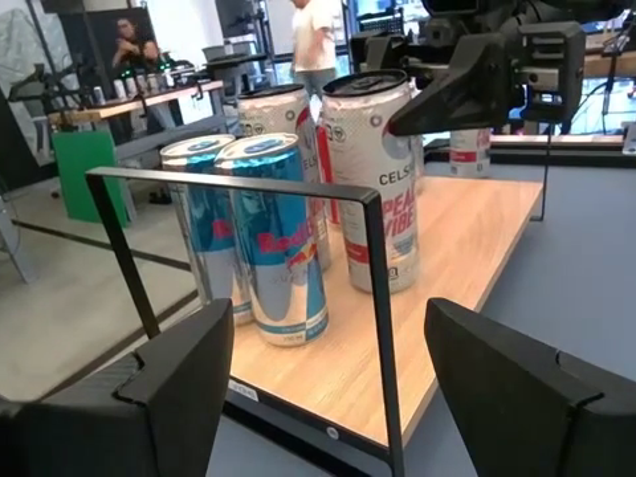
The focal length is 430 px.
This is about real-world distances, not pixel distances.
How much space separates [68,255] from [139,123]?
107.8cm

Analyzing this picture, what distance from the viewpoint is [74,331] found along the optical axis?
197.3 centimetres

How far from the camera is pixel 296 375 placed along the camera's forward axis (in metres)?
0.28

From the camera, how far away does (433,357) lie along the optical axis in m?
0.10

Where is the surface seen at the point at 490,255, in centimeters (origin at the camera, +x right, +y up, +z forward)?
(14.9, -1.4, 38.2)

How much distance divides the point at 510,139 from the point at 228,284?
27.38 inches

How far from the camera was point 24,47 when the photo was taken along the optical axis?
131.85 inches

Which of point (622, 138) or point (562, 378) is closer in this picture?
point (562, 378)

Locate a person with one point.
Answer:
(316, 32)

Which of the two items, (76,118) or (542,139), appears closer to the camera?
(542,139)

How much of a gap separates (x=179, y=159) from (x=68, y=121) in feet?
9.93

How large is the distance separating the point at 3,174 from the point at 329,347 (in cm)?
415.7

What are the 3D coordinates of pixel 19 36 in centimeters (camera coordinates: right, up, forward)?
(-243.8, 165.1, 331.1)

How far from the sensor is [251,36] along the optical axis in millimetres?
1895

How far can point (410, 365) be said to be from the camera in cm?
26.8

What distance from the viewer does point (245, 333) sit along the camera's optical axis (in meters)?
0.33

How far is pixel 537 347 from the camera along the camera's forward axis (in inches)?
3.05

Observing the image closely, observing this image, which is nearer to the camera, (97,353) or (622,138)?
(622,138)
